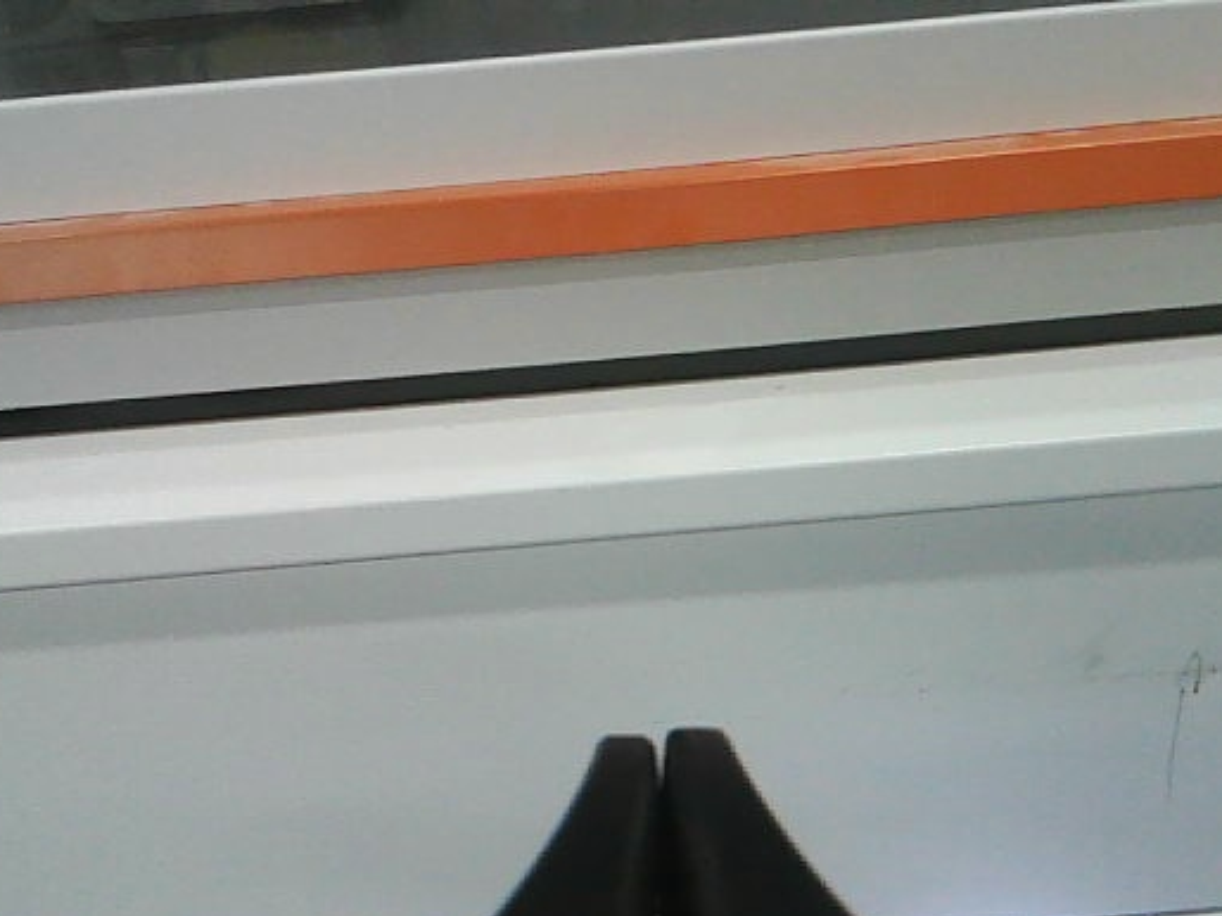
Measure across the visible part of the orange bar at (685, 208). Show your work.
Real span ~ 2.5 cm
Edges: (682, 166), (689, 246)
Span in pixels = sqrt((689 - 682)**2 + (246 - 166)**2) = 80 px
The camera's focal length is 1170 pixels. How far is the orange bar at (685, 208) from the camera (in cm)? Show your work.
Distance = focal length * real span / span in pixels = 1170 * 2.5 / 80 = 36.6 cm
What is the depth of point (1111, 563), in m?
0.383
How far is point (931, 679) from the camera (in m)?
0.400
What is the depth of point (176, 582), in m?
0.377
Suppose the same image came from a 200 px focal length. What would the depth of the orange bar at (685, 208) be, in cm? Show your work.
Distance = focal length * real span / span in pixels = 200 * 2.5 / 80 = 6.2 cm
